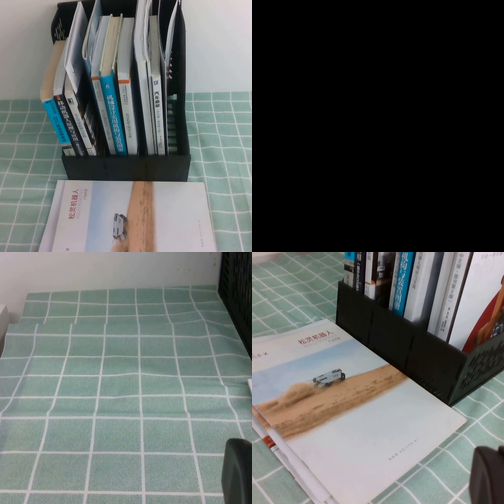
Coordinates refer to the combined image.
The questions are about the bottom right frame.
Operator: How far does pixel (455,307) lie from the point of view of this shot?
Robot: That's 43.0 centimetres.
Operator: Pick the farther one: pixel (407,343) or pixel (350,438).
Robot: Pixel (407,343), I'd say.
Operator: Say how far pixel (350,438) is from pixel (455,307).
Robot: I'd say 22.1 centimetres.
